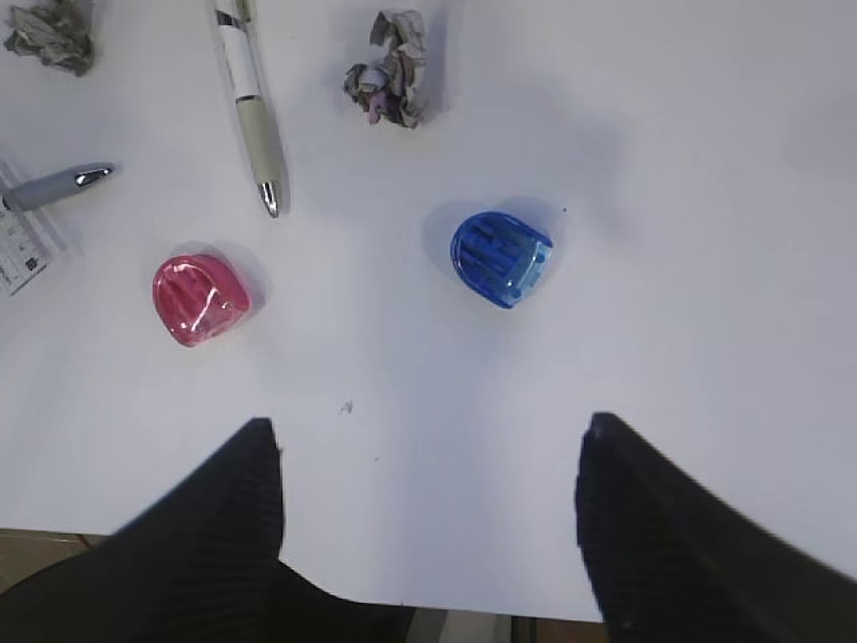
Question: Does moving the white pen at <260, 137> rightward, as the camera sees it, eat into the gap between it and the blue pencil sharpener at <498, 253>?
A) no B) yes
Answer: B)

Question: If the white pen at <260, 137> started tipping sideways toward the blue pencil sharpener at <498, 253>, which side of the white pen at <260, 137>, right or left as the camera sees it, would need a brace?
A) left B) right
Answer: B)

